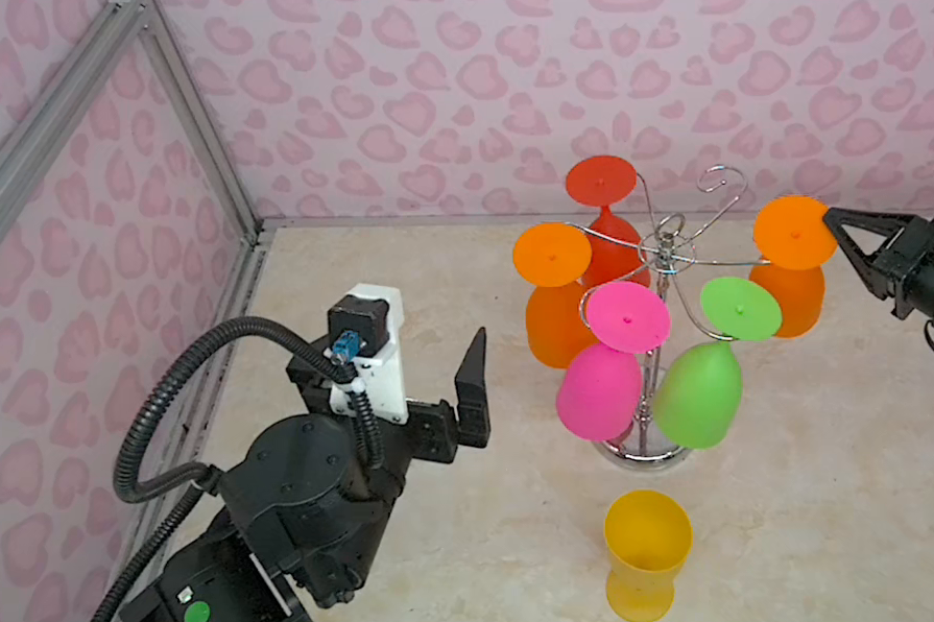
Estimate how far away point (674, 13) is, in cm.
100.6
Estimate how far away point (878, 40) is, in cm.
102.9
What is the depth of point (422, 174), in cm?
119.9
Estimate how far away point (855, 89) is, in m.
1.095
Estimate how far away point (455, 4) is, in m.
0.992
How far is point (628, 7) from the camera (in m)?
0.994
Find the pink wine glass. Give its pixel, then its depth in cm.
(599, 393), 76.7 cm
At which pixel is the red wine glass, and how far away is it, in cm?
(603, 182), 81.5 cm
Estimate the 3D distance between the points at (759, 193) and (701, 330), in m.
0.622
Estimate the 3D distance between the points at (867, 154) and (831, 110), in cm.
10.9
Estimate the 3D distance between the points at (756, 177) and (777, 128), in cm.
9.8
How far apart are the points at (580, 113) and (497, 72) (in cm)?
13.2
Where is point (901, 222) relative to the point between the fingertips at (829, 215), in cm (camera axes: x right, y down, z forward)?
4.6, 1.0, -4.7
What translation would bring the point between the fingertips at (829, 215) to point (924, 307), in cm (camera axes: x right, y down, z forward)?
5.8, 8.2, -6.5
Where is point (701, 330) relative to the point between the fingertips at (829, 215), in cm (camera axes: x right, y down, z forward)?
-12.0, 10.2, -3.2
